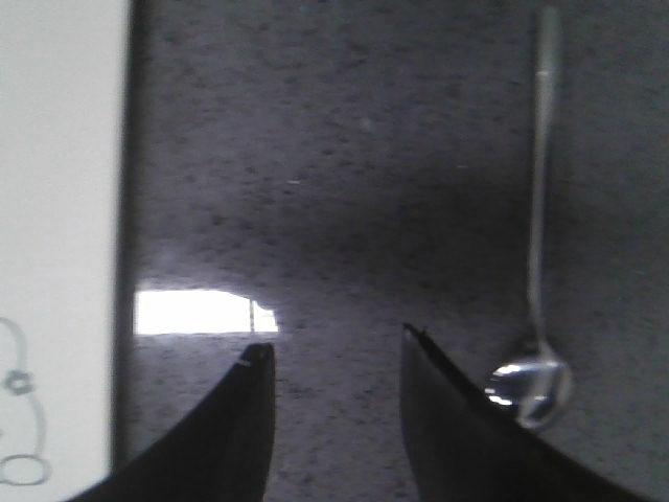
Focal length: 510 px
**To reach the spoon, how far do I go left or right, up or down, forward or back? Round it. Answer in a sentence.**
From the current fingertip position, the spoon is reached by moving 8 cm to the right, 7 cm down and 9 cm forward.

